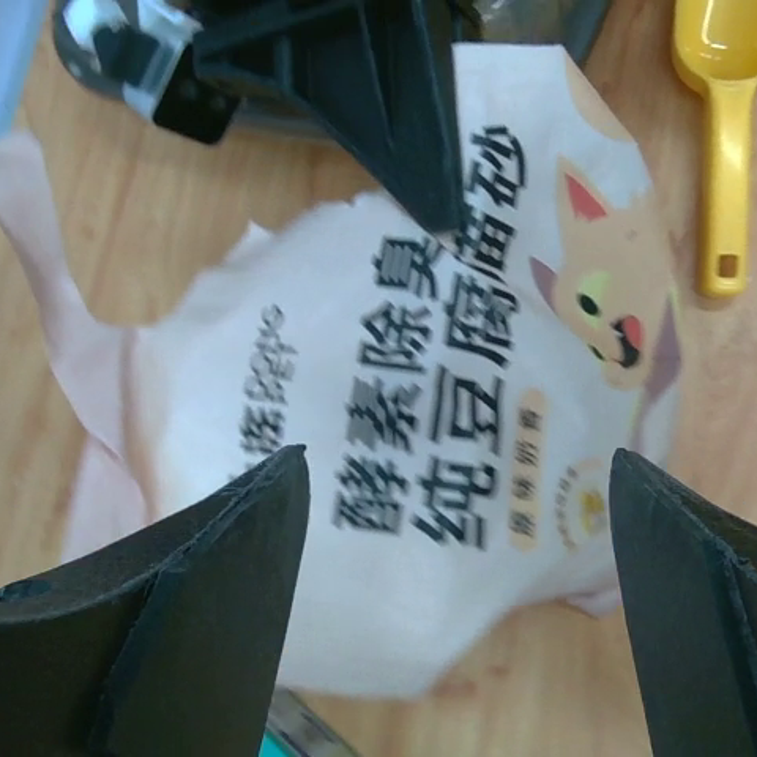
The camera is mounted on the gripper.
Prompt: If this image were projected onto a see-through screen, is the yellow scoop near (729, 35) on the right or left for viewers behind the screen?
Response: left

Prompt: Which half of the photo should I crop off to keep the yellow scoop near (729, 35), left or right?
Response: left

